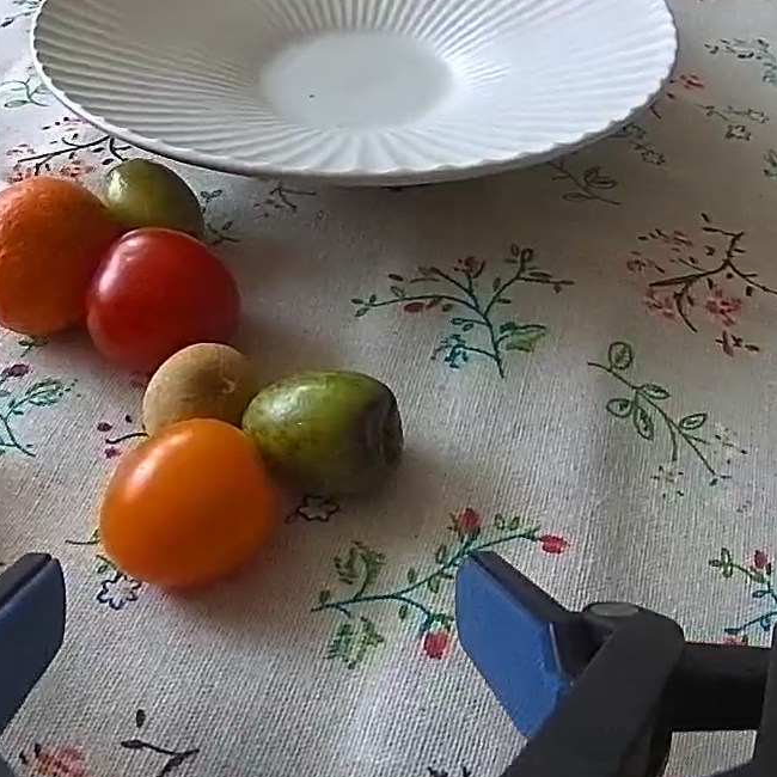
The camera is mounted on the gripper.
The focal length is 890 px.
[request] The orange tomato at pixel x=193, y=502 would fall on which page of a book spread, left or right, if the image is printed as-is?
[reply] left
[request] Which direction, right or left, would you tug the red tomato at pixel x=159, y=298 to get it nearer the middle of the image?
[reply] right
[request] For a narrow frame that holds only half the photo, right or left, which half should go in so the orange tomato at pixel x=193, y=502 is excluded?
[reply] right
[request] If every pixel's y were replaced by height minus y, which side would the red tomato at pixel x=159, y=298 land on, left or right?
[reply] left
